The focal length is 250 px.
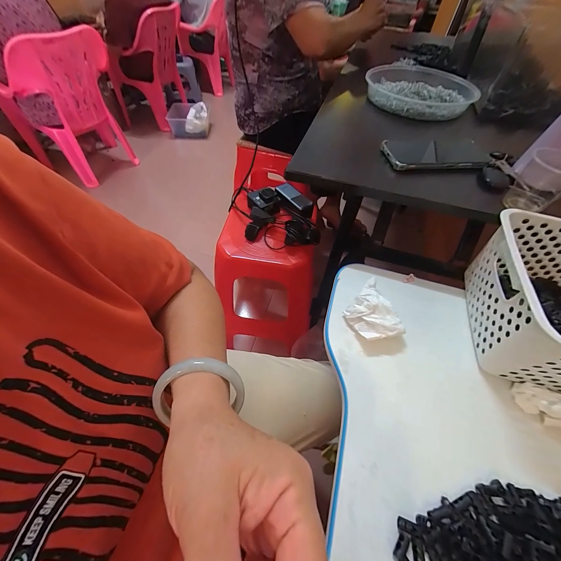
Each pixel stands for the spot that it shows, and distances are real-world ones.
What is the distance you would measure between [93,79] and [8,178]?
1973 millimetres

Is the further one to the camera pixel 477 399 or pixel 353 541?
pixel 477 399

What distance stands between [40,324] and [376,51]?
50.34 inches

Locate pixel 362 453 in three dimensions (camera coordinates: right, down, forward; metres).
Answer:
(0.085, 0.179, 0.261)

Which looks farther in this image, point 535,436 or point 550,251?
point 550,251

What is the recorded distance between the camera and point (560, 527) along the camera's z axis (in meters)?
0.22

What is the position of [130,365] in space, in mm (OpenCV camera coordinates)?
(-129, 74, 217)

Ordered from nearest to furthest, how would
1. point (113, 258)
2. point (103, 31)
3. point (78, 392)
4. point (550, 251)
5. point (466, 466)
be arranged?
1. point (78, 392)
2. point (113, 258)
3. point (466, 466)
4. point (550, 251)
5. point (103, 31)

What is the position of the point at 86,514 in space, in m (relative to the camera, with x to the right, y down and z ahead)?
(-0.134, 0.162, 0.175)

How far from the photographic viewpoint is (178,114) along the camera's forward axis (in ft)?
6.95

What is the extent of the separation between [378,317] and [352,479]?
176 mm

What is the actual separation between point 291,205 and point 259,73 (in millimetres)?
481

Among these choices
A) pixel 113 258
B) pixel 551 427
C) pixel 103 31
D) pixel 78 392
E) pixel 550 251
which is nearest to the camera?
pixel 78 392

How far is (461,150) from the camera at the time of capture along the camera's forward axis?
1.829ft

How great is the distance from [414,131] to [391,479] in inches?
23.50

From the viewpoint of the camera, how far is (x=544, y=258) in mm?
367

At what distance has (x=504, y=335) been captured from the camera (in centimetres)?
28.4

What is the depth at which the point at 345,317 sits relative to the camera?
13.61 inches

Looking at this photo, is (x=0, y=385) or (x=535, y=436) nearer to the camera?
(x=0, y=385)

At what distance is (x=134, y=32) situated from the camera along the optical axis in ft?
6.04

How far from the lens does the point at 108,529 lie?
18.8 cm

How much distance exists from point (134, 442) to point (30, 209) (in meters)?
0.19

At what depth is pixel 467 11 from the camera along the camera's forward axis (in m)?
1.62
